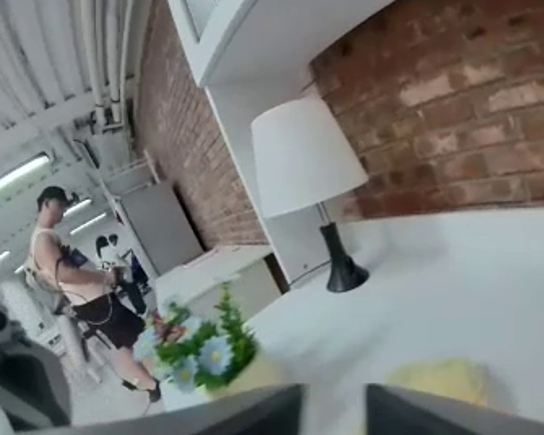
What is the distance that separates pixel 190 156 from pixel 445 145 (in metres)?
1.681

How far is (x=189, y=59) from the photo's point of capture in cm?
52.1

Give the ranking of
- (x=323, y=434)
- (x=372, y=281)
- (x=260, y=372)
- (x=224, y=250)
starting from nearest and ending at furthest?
1. (x=323, y=434)
2. (x=260, y=372)
3. (x=372, y=281)
4. (x=224, y=250)

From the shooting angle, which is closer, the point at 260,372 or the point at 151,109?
the point at 260,372

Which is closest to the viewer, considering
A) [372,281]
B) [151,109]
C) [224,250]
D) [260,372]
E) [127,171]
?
[260,372]

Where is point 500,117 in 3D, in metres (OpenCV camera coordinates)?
(0.402, -0.210, 0.329)

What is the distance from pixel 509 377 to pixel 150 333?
0.387 meters

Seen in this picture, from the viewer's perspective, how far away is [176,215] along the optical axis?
2454mm

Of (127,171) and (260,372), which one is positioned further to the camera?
(127,171)

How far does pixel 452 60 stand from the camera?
36.8 centimetres

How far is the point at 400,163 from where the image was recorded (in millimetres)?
550

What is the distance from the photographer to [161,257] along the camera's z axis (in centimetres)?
229.6

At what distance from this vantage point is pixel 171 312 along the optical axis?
277 millimetres

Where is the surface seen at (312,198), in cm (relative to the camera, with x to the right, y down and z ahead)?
(6.3, -3.0, 38.9)

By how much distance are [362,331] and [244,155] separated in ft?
1.413

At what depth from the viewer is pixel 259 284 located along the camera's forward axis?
3.716 ft

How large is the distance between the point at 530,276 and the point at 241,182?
48.35 inches

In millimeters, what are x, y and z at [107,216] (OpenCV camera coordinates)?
(-2629, -91, 3808)

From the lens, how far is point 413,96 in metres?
0.464

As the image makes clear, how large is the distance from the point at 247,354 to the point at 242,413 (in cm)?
22.6

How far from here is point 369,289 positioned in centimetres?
43.1

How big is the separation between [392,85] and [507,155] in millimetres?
289

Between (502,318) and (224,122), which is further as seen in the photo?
(224,122)
